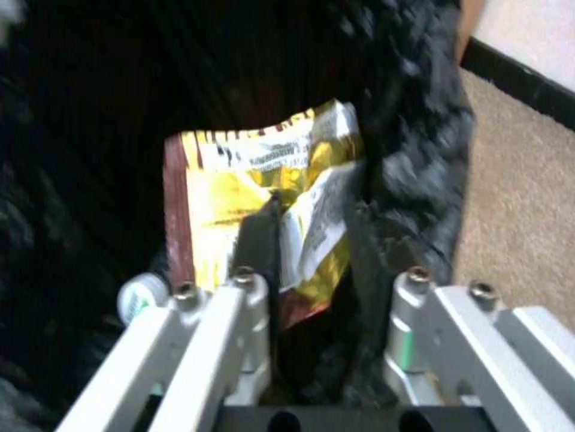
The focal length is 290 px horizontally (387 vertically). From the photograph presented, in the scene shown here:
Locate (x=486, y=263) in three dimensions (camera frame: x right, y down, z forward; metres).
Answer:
(0.306, 0.053, 0.452)

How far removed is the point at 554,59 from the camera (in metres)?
0.545

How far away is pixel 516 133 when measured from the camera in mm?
572

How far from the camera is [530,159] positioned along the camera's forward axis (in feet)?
1.774

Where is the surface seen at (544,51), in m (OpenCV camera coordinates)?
(0.481, -0.233, 0.550)

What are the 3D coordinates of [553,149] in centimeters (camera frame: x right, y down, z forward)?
(49.8, -9.6, 54.8)

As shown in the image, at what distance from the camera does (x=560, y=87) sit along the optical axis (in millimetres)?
553

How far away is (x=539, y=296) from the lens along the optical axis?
16.67 inches

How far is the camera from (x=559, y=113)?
568mm

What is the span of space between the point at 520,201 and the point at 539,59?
0.233 meters

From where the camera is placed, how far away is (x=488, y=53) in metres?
0.617

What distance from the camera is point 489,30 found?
604 millimetres

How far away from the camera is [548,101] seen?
57.2 centimetres
